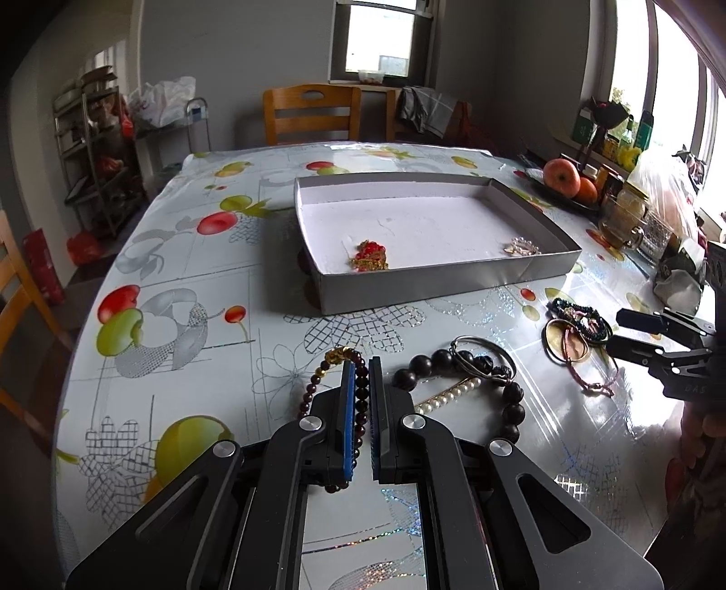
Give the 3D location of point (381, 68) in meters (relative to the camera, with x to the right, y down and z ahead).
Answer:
(0.095, -1.196, 1.078)

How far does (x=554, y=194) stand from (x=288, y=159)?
0.549 m

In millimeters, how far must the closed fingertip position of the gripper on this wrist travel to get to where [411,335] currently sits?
74

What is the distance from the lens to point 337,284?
18.1 centimetres

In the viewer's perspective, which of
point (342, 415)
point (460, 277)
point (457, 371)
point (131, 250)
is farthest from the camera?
point (131, 250)

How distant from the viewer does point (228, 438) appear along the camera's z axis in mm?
131

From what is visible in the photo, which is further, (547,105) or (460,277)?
(547,105)

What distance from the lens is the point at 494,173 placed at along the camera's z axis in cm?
53.8

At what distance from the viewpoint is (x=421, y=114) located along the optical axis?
1007 mm

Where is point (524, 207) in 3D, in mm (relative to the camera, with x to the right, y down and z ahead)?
(224, -128, 326)

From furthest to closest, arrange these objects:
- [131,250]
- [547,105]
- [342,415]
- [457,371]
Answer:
[547,105], [131,250], [457,371], [342,415]

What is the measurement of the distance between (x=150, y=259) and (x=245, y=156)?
1.178 ft

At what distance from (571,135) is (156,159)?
1.908 meters

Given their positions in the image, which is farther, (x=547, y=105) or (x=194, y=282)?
(x=547, y=105)

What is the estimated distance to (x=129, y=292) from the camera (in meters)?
0.201

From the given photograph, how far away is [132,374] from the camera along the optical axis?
14.5 cm

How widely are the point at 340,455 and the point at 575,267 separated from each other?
371 millimetres

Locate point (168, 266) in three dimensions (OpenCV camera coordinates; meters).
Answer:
(-0.196, -0.034, 0.231)

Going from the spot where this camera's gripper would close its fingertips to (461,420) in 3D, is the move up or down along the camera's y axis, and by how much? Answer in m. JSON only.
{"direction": "down", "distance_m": 0.037}

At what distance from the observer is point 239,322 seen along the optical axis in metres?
0.191

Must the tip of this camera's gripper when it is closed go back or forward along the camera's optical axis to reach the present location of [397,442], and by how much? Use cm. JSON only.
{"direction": "back", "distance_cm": 5.9}

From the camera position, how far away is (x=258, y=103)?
989 mm

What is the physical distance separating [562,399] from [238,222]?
1.179 ft

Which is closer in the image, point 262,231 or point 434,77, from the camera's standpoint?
point 262,231

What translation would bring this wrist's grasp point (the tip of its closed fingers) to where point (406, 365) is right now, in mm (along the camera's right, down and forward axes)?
(29, 8, 46)

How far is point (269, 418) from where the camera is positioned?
0.143 meters

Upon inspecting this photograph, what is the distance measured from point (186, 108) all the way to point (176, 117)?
2.04 inches
